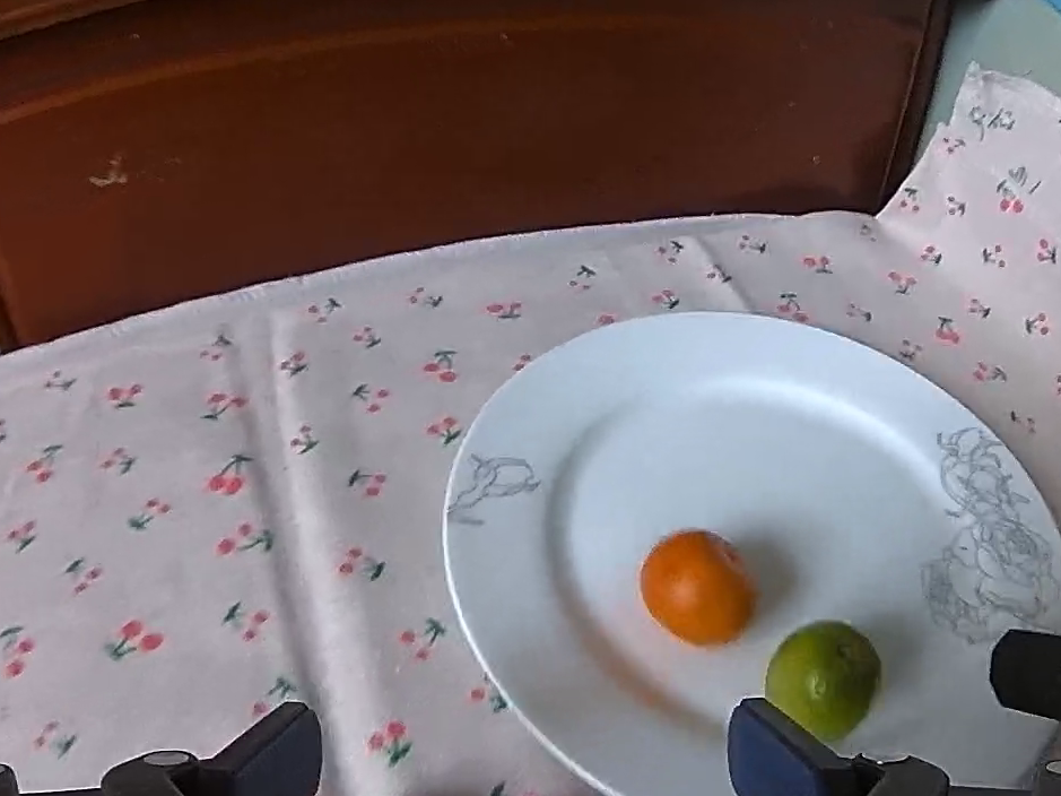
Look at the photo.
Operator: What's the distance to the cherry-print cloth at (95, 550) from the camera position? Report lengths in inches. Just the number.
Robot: 9.8
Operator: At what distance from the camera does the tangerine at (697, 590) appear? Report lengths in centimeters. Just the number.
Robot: 21.7
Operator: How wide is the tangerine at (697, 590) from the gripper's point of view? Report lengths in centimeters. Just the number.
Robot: 3.3
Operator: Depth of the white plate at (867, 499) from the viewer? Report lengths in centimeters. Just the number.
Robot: 26.9
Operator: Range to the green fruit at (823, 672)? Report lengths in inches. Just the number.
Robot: 7.5
